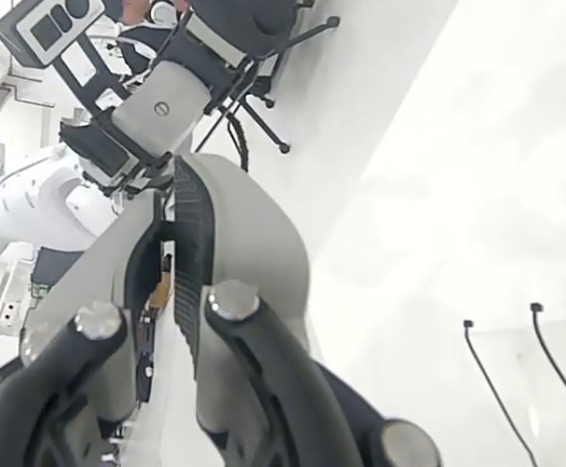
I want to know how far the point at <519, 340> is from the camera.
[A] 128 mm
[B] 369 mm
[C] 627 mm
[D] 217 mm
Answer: [B]
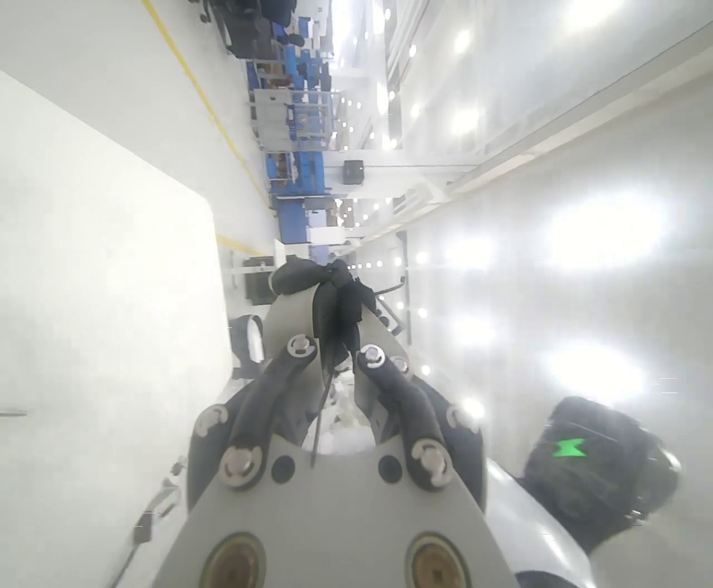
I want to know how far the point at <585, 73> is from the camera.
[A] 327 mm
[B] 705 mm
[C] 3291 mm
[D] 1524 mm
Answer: [C]
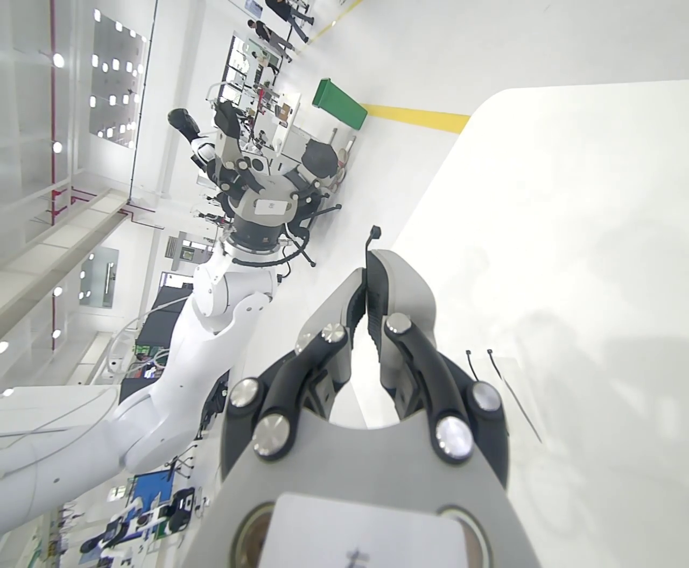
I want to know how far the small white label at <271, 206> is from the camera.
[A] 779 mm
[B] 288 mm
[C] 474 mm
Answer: [B]
